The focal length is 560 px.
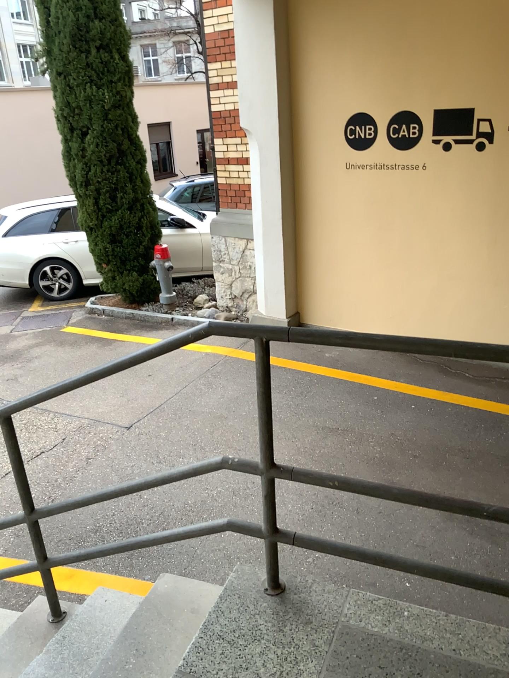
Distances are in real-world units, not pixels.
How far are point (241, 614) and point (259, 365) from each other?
2.74 ft

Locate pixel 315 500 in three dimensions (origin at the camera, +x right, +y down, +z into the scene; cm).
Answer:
(40, 109, 361)

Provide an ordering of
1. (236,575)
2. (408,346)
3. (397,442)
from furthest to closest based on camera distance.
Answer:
1. (397,442)
2. (236,575)
3. (408,346)

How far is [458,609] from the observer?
2.55 m

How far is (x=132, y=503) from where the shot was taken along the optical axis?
3580mm

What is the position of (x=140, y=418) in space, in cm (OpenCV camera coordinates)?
(-96, 74, 476)

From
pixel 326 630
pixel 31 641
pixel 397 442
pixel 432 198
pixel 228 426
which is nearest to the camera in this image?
pixel 326 630

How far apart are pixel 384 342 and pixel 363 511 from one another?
94.7 inches

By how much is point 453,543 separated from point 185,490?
5.57 feet

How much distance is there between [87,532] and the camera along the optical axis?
3410 millimetres

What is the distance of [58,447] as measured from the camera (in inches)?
172

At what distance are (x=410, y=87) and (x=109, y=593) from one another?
4443 mm

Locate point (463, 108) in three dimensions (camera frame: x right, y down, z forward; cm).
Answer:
(170, -180, 454)

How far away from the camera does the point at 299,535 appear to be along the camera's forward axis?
1.74 m

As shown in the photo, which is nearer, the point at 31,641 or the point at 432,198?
the point at 31,641

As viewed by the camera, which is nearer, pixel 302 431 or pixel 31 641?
pixel 31 641

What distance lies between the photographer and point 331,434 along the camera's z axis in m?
4.36

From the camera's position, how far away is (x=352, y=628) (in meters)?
1.70

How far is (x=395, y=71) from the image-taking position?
4.81 m

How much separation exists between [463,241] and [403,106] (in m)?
1.28

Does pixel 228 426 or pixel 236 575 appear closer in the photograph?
pixel 236 575

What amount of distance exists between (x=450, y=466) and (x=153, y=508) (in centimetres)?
200

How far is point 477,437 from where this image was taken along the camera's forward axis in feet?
13.5
